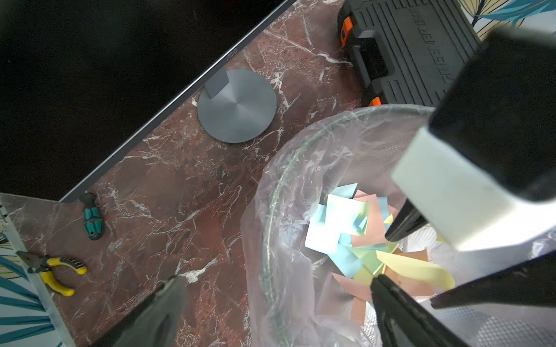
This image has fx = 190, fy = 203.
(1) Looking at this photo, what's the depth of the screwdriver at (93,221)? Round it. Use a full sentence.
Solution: The z-distance from the camera to the screwdriver at (93,221) is 40cm.
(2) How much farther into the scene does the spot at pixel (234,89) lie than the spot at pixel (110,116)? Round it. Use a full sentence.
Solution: The range offset of the spot at pixel (234,89) beyond the spot at pixel (110,116) is 26cm.
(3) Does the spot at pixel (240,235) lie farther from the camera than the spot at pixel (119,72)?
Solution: yes
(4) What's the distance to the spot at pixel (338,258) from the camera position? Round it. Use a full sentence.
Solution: The photo places the spot at pixel (338,258) at a depth of 31cm.
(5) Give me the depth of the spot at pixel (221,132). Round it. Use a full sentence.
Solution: In this image, the depth of the spot at pixel (221,132) is roughly 47cm.
